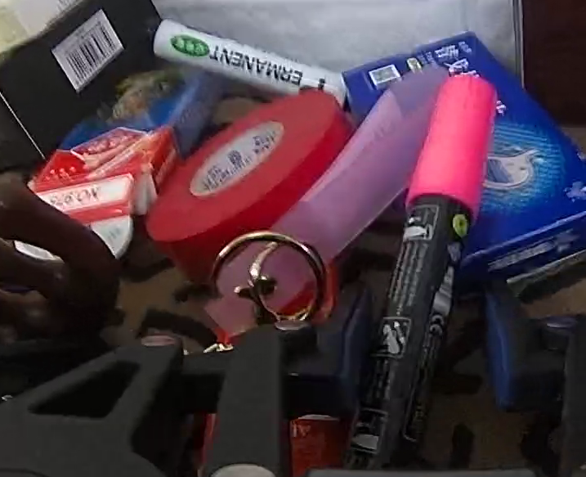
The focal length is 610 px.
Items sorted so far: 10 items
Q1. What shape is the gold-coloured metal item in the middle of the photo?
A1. It is shaped like a round ring.

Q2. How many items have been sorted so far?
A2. 10 items have been sorted so far.

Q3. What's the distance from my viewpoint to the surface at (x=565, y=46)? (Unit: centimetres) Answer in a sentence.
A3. From the look of it, the surface at (x=565, y=46) is 18.7 cm from the camera.

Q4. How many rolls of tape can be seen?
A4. There is one roll of tape.

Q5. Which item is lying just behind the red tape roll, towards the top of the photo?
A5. The white permanent marker.

